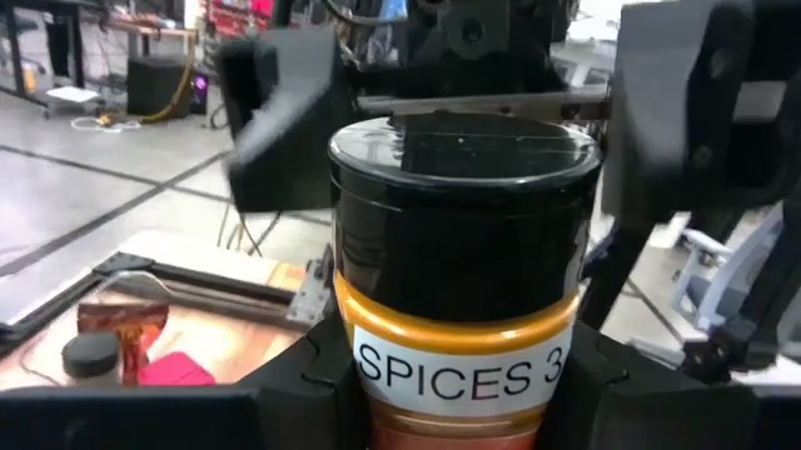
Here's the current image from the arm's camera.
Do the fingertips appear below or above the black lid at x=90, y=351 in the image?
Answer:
above
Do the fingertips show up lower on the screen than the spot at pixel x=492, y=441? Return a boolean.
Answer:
false
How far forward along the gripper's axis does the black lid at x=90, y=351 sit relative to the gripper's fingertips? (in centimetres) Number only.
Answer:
21.1
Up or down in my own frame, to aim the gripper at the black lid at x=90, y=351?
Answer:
down
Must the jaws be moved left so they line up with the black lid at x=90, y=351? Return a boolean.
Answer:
true
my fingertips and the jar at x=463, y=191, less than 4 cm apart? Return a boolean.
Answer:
false
